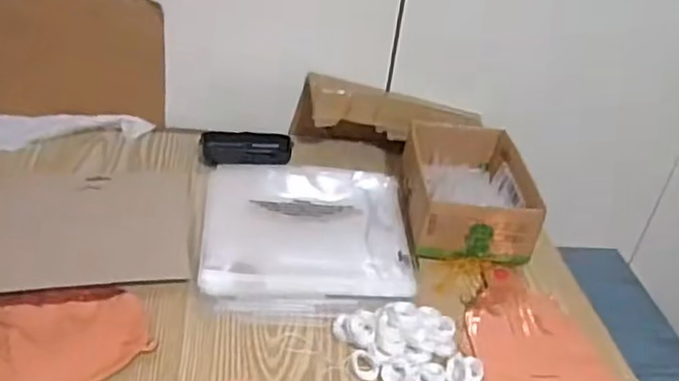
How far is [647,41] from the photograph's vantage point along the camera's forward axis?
0.947 metres

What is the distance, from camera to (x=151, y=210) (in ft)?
2.263

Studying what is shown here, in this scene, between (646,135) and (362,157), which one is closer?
(362,157)

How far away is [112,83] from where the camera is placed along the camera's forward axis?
0.835m

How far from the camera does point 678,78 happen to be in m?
0.944

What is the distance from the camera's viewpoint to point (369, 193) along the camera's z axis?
2.487 feet

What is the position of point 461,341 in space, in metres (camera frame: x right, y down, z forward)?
(0.111, 0.137, 0.597)

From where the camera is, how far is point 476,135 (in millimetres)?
819

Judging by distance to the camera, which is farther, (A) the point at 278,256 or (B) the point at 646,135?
(B) the point at 646,135

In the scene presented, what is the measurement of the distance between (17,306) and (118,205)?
0.160m

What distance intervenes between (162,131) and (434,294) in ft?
1.395

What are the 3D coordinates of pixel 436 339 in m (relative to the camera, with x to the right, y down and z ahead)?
(0.085, 0.130, 0.575)

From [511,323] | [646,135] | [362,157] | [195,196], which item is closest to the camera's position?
[511,323]

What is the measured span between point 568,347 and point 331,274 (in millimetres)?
234

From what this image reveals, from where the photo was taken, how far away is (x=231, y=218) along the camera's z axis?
698 mm

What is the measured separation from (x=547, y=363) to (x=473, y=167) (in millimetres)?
293

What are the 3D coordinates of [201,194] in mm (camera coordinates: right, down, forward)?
(-153, 5, 728)

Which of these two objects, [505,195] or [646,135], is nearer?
[505,195]

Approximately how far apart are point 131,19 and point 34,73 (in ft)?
0.498

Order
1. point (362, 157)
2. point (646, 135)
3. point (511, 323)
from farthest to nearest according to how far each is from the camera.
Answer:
point (646, 135)
point (362, 157)
point (511, 323)

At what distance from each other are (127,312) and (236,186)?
221 mm

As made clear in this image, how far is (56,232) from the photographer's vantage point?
2.094 feet

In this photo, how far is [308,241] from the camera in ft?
2.263
